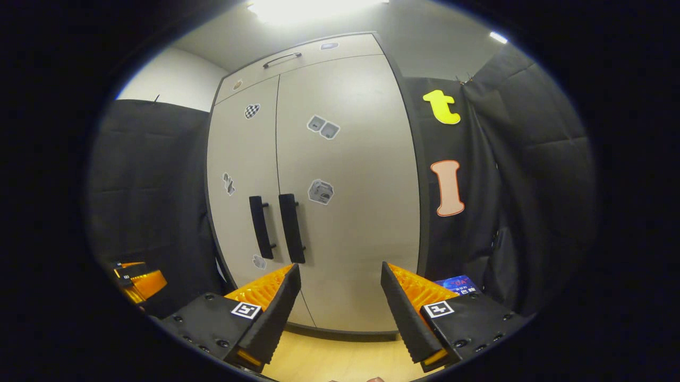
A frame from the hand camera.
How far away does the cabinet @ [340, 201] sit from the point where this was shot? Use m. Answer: about 0.290 m
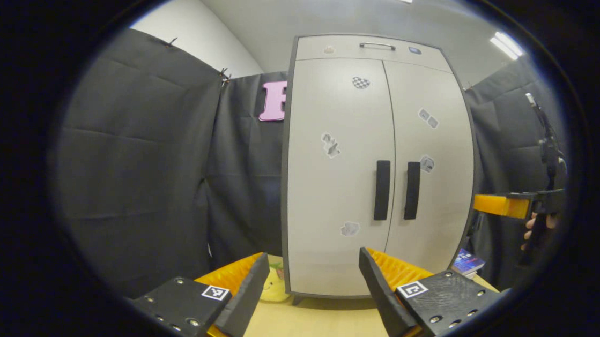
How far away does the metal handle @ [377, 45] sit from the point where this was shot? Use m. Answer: about 0.372 m
